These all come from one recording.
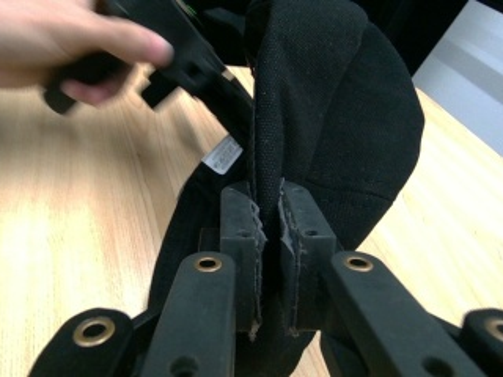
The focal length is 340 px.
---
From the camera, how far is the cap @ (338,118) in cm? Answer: 14.6 centimetres
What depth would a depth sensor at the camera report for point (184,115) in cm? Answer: 32.9 centimetres
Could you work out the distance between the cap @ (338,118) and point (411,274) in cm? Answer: 17.7 centimetres
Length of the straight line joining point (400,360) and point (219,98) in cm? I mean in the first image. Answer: 18.8 centimetres
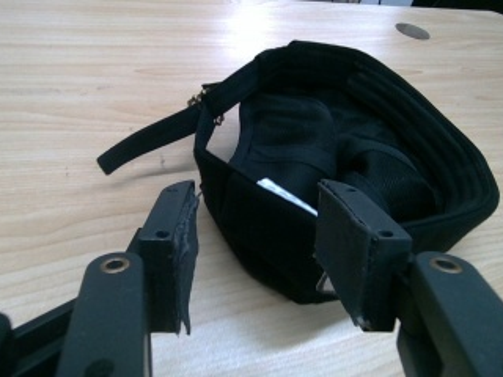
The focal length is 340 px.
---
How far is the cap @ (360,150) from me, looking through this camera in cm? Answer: 23.0 centimetres
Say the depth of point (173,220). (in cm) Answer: 8.0 centimetres
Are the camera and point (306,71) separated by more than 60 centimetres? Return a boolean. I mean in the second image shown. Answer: false
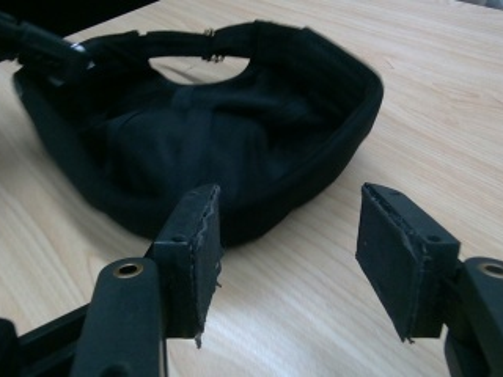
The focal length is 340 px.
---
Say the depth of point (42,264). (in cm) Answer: 18.9 centimetres
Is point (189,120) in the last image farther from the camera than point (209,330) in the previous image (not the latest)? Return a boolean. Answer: true
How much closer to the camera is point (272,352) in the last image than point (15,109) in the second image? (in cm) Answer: 9.3 centimetres
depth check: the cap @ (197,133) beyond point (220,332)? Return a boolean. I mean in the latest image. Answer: true
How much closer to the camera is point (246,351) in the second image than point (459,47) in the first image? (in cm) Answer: 117.0 centimetres
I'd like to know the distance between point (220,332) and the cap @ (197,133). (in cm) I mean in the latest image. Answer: 12.7 centimetres
